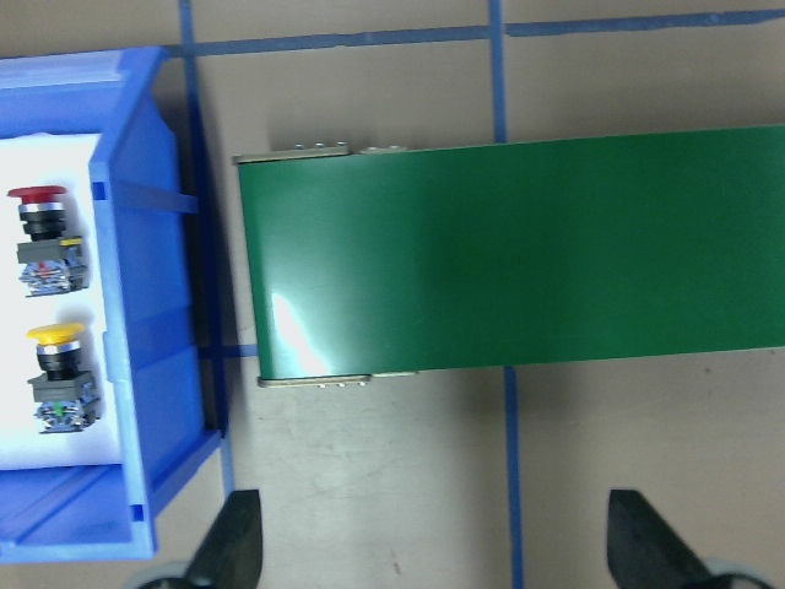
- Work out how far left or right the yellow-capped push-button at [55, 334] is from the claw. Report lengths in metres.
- Left 0.259m
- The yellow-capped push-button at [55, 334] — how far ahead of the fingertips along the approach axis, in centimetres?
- 24.9cm
